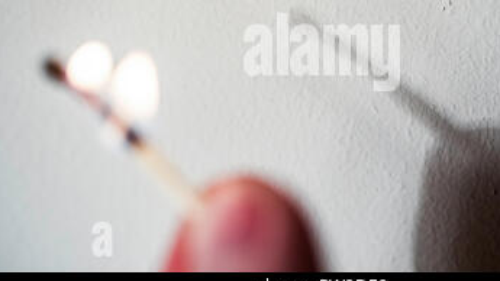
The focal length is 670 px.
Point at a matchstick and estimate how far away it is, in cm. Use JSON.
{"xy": [134, 142], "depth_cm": 10.1}
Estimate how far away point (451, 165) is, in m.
0.10
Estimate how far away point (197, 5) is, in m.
0.10
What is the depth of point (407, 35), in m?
0.10
